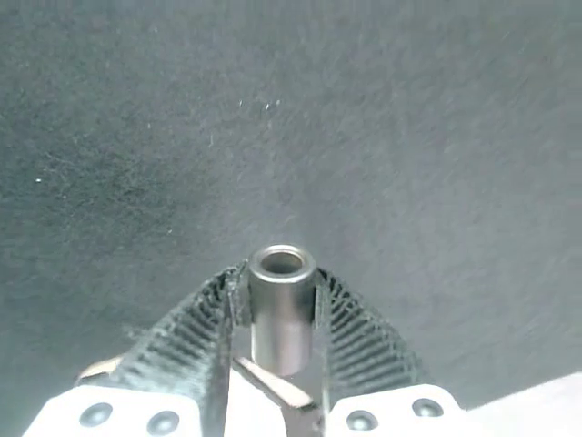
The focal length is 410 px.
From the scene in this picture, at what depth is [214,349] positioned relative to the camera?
0.308 feet

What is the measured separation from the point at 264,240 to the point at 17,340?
0.405 ft

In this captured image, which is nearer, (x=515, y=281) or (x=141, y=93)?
(x=141, y=93)

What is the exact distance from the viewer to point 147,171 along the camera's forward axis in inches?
7.35

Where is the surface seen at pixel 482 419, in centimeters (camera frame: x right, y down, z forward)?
(11.0, 11.6, 23.2)

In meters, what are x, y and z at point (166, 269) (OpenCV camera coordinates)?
(-0.056, 0.027, 0.195)

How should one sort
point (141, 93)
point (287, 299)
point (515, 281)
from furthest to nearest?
1. point (515, 281)
2. point (141, 93)
3. point (287, 299)

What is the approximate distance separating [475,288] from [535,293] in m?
0.035

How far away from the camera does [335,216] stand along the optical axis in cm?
20.2

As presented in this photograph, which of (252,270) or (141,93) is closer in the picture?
(252,270)

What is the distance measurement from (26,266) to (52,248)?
0.014 m

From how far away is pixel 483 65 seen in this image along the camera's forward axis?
7.72 inches

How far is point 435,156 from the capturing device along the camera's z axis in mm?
202

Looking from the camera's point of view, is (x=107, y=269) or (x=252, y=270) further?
(x=107, y=269)

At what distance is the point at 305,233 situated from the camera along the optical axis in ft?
0.661

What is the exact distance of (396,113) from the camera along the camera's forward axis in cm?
19.5

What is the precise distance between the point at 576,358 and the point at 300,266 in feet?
0.663

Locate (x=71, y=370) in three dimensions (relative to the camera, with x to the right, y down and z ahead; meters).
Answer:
(-0.103, 0.076, 0.199)

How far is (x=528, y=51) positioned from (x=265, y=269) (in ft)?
0.554

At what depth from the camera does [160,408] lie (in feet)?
0.242

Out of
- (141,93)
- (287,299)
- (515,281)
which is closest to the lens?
(287,299)

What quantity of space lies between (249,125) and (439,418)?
14.4 cm

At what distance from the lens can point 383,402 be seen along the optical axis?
7.7 centimetres
